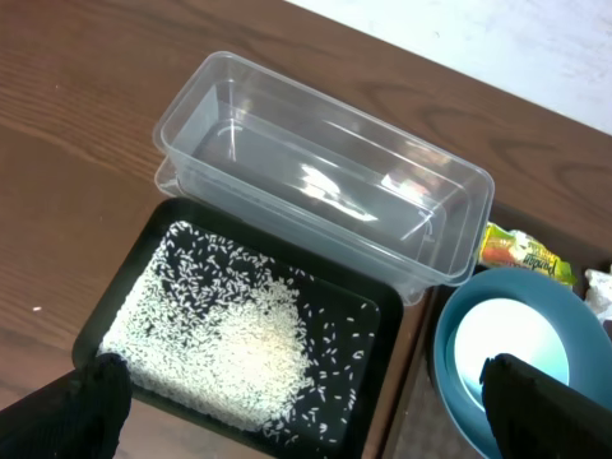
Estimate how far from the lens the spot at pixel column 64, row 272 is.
~416 mm

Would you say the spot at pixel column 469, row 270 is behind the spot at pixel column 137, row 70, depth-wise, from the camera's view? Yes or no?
no

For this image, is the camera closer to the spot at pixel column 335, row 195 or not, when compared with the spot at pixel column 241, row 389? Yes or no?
no

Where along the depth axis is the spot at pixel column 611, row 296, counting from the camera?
~478 mm

